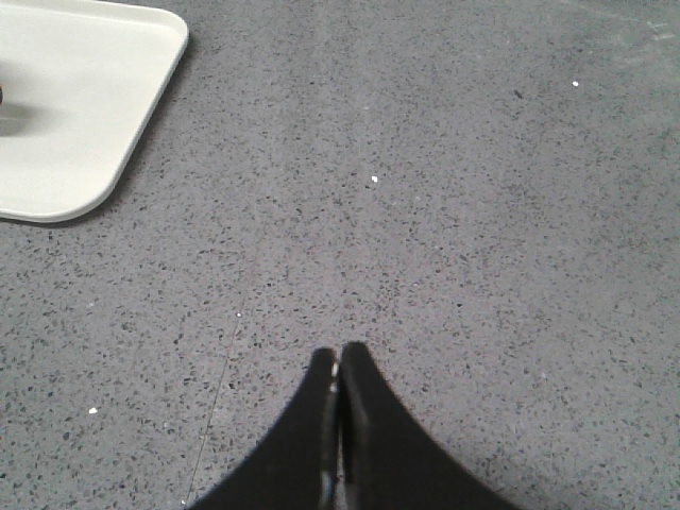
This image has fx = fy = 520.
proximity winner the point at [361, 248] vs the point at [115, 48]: The point at [361, 248]
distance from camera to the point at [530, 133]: 0.389 meters
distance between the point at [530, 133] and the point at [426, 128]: 0.077 meters
